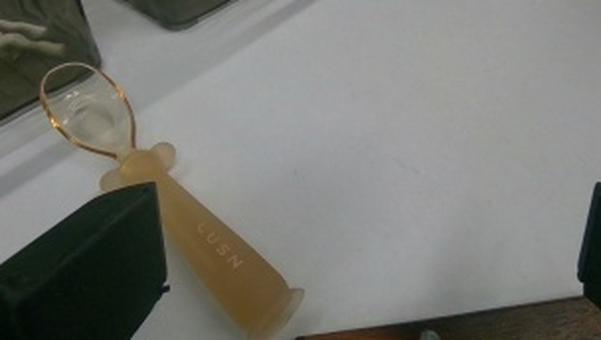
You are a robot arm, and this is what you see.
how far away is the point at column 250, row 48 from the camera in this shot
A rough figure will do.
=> About 21cm from the camera.
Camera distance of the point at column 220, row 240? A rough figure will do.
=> About 13cm.
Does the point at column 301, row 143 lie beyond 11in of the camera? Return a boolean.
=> false
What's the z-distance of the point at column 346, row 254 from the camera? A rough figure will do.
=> Close to 15cm.
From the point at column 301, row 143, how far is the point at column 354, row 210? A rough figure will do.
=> They're about 4cm apart.
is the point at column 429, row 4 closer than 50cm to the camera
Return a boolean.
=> true
